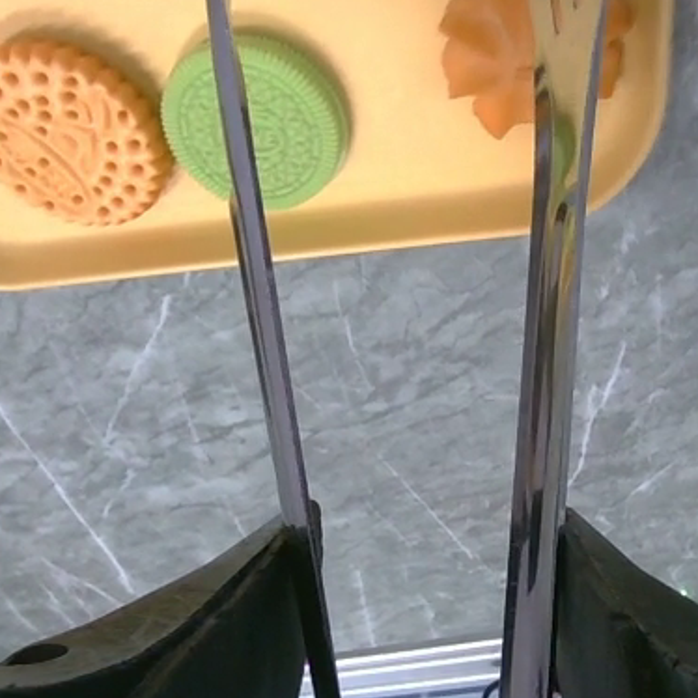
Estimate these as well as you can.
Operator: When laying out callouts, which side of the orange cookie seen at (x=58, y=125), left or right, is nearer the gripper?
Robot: Right.
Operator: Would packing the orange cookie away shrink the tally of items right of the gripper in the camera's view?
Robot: No.
